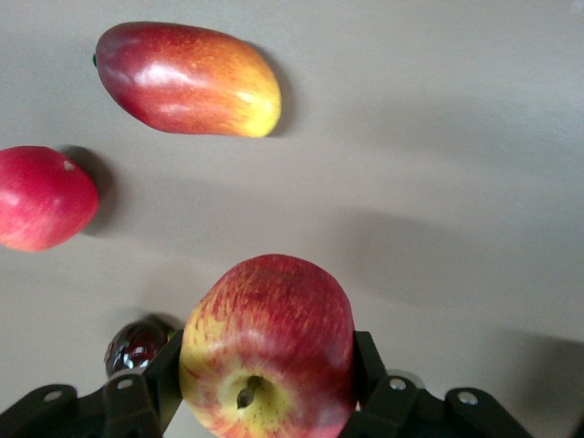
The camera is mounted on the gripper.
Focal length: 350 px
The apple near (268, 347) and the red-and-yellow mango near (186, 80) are 16 centimetres apart.
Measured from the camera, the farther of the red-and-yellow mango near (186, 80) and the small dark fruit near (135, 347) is the small dark fruit.
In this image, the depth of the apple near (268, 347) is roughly 12 centimetres.
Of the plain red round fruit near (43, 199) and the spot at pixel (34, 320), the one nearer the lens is the plain red round fruit near (43, 199).
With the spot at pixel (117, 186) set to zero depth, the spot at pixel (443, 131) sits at -5 centimetres.
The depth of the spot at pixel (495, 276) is 27 centimetres.
